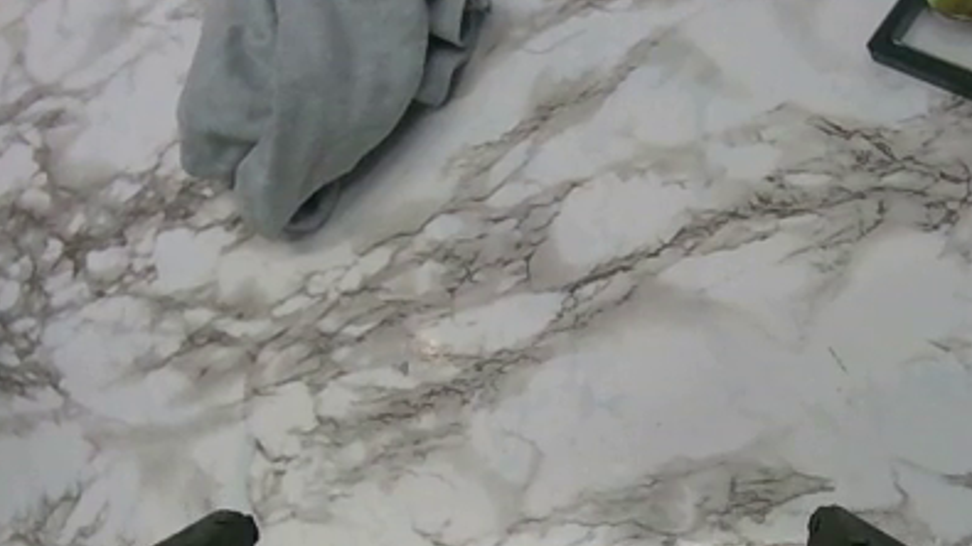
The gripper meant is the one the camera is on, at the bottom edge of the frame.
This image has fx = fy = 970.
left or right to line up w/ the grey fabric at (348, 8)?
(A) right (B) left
B
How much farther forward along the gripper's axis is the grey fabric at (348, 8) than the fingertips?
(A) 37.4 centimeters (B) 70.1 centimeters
A
